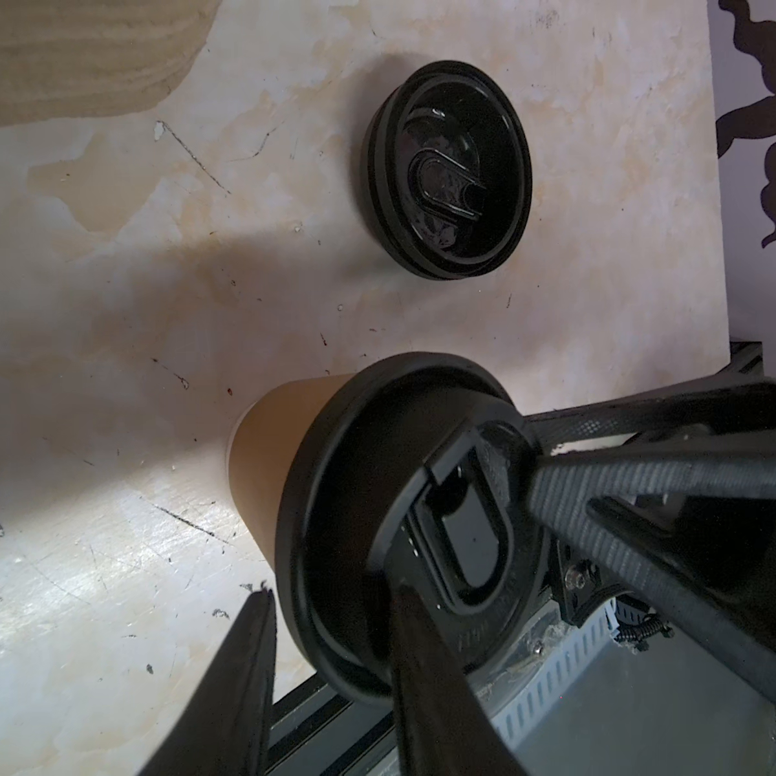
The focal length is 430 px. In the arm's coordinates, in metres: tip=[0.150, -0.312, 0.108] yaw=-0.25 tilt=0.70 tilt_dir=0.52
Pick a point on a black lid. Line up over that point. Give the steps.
Black lid: at (346, 483)
Spot straight below the gripper: (322, 615)
Offset right in the picture ≈ 0.007 m
Offset up in the picture ≈ 0.026 m
Picture right, in the arm's axes = (cos(yaw), sin(yaw)) = (cos(-0.25), sin(-0.25)) = (0.969, -0.247)
Picture up, in the arm's axes = (-sin(yaw), cos(yaw)) = (0.247, 0.969)
Move = offset right · picture right + offset up · picture up = 0.007 · (0.969, -0.247) + 0.026 · (0.247, 0.969) = (0.013, 0.023) m
New position = tip + move = (0.150, -0.312) + (0.013, 0.023) = (0.163, -0.289) m
Distance to move = √(0.013² + 0.023²) = 0.026 m
Lined up before the move (within 0.02 m)? 0.026 ≥ 0.02, so no
